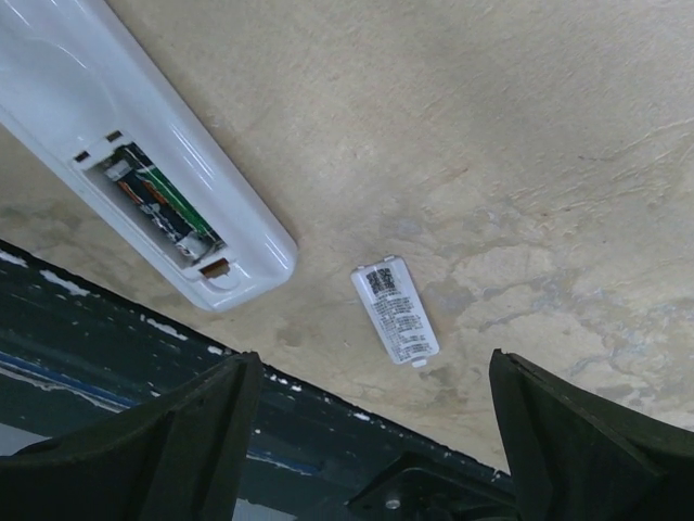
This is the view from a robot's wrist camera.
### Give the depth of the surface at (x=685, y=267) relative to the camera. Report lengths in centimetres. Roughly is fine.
about 20 cm

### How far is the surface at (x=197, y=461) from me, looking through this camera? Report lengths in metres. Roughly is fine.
about 0.10 m

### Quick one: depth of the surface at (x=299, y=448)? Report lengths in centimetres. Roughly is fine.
about 28 cm

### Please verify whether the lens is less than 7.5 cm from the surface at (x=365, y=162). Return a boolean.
false

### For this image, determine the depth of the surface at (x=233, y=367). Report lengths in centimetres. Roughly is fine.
about 12 cm

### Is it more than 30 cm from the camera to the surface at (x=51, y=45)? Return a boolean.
false

